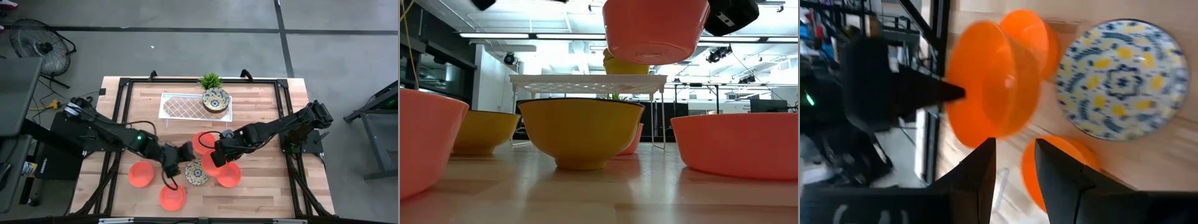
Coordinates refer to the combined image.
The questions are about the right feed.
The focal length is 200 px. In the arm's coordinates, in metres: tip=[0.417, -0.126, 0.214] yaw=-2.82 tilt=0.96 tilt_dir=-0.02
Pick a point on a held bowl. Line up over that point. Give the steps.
Held bowl: pixel (993, 87)
Going straight down, the gripper lands at: (1135, 125)
Offset right in the picture ≈ -0.111 m
Offset up in the picture ≈ 0.040 m
Picture right, in the arm's axes = (cos(yaw), sin(yaw)) = (cos(-2.82), sin(-2.82)) = (-0.949, -0.316)
Picture up, in the arm's axes = (-sin(yaw), cos(yaw)) = (0.316, -0.949)
Move = offset right × picture right + offset up × picture up = -0.111 × (-0.949, -0.316) + 0.040 × (0.316, -0.949) = (0.118, -0.003) m
Goal = tip + move = (0.417, -0.126) + (0.118, -0.003) = (0.535, -0.129) m
Length of the move = √(0.118² + (-0.003)²) = 0.118 m
Lined up before the move (within 0.02 m)? 0.118 ≥ 0.02, so no
